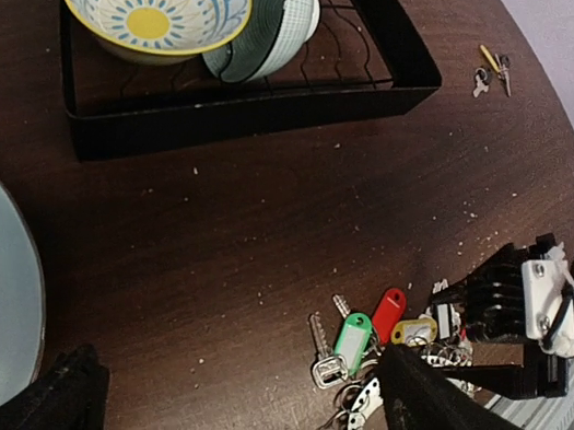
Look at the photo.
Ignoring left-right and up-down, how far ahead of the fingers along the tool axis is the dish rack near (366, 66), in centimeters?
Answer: ~26.3 cm.
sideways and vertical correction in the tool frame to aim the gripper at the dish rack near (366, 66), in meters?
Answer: Right 0.109 m; up 0.049 m.
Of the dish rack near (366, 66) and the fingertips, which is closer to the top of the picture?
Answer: The dish rack near (366, 66).
